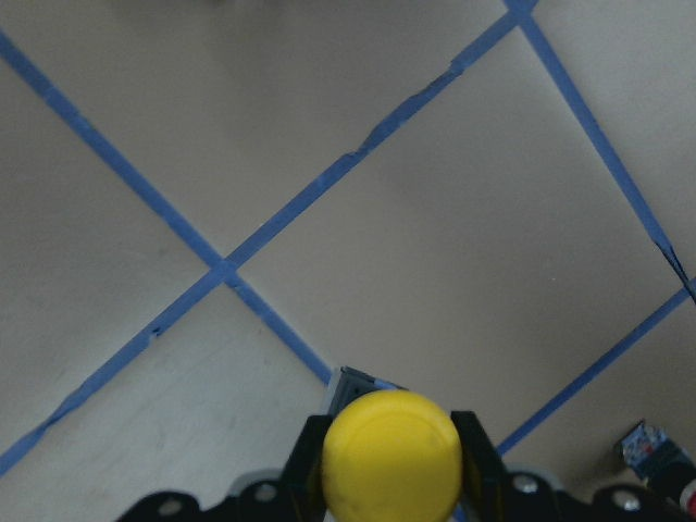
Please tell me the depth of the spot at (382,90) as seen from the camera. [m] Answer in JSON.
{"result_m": 0.30}

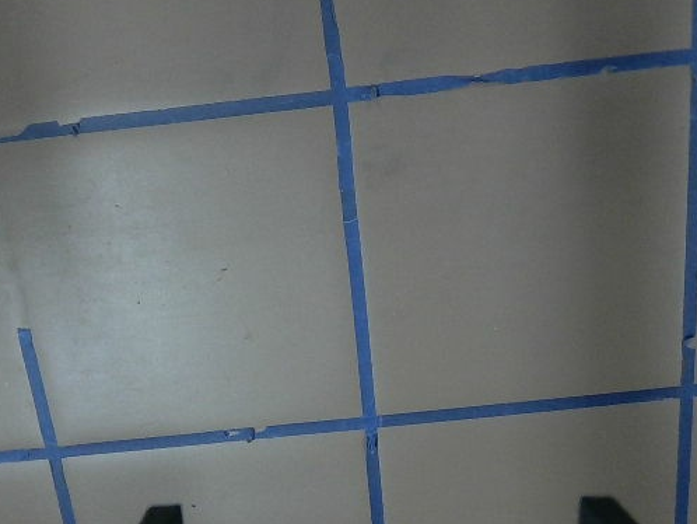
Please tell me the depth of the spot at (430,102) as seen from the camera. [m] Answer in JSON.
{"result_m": 0.44}

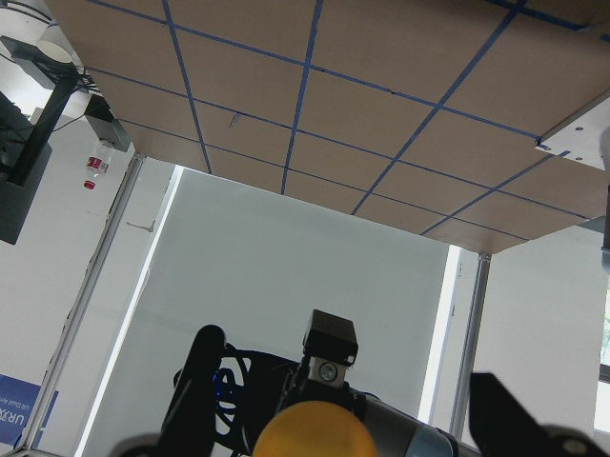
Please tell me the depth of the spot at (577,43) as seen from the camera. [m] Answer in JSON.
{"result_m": 0.57}

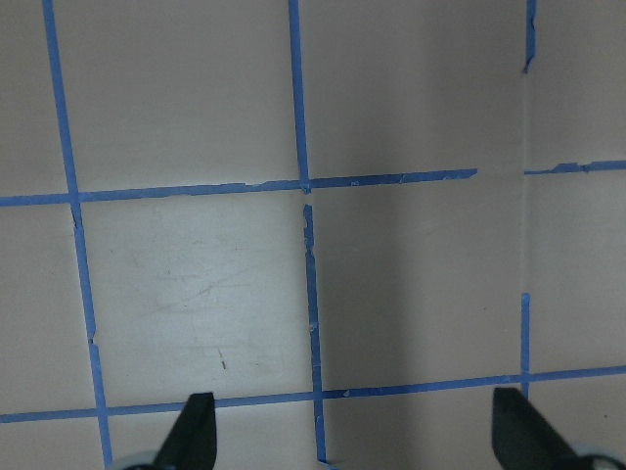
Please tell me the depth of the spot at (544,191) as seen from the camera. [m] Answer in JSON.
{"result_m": 0.50}

